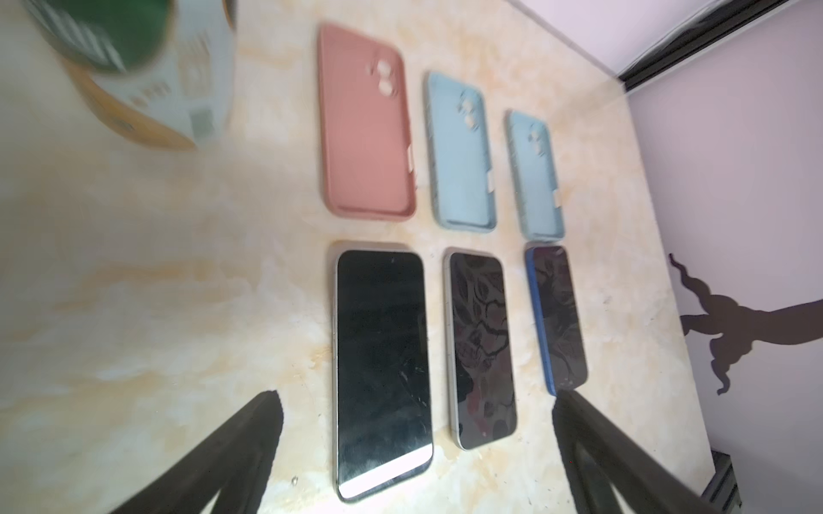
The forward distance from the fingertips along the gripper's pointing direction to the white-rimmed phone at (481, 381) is 10.6 centimetres.
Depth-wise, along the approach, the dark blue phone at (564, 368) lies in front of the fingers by 15.7 centimetres.
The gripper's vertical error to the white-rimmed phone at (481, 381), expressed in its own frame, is 11.6 centimetres down.
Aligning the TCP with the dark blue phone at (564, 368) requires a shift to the right.
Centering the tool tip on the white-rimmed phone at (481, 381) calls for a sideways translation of 5.6 centimetres to the right.
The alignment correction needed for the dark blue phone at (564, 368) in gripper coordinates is 16.1 centimetres to the right and 16.1 centimetres down.
